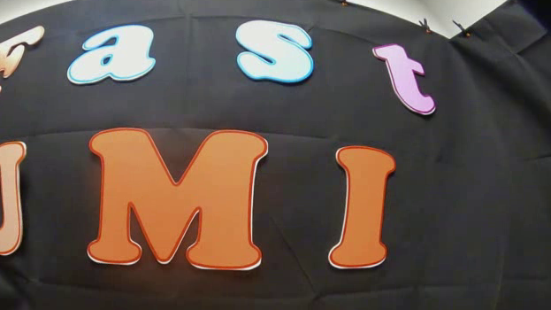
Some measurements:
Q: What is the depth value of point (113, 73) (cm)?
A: About 58.8 centimeters.
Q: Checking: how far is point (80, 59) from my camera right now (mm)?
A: About 587 millimeters.
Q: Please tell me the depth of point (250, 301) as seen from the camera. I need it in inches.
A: About 20.4 inches.
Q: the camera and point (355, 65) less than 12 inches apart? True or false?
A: False.
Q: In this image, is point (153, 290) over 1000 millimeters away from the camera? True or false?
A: False.
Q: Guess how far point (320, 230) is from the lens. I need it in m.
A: About 0.579 meters.
